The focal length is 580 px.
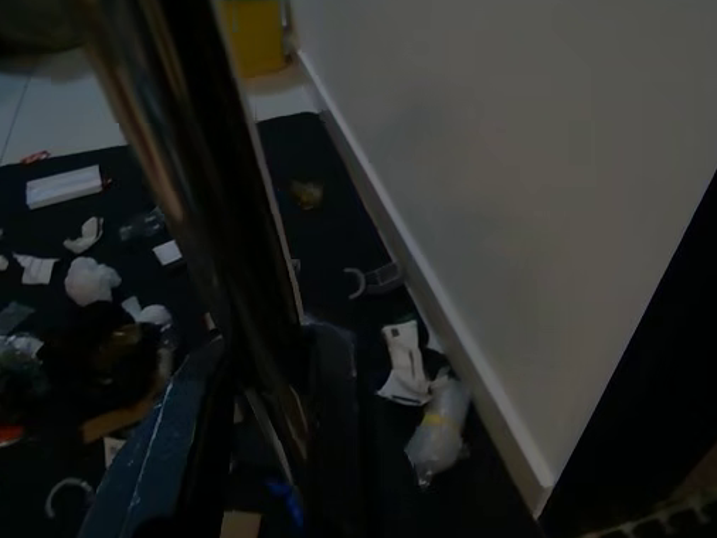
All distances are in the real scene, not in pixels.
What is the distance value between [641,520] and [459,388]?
0.909 feet

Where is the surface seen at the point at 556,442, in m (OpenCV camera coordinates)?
(0.229, 0.203, 0.678)

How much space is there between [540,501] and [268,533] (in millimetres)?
342

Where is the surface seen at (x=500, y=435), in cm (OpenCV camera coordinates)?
(19.1, 22.5, 78.1)

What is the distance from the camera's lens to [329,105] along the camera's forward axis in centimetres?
138.9

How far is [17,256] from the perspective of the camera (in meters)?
1.127

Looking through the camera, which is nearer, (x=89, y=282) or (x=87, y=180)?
(x=89, y=282)

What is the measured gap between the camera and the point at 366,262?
1.088 m

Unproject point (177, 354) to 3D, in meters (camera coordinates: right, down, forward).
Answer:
(-0.301, 0.143, 0.932)

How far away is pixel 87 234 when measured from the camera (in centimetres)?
116.2

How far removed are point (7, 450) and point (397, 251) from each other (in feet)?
2.324

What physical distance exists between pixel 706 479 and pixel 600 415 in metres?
0.355

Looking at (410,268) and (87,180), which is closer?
(410,268)

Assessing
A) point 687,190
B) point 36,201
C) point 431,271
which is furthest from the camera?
point 36,201

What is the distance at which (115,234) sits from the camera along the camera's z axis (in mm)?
1175

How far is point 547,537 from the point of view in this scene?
73.1 cm

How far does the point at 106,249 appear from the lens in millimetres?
1140

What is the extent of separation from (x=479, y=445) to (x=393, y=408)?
131mm

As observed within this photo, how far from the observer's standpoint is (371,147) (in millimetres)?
1150

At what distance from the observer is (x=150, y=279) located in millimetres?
1069

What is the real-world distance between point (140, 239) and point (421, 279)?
0.593 m

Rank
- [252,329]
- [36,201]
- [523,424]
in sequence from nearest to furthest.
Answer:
[252,329]
[523,424]
[36,201]

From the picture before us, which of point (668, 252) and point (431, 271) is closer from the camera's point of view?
point (668, 252)
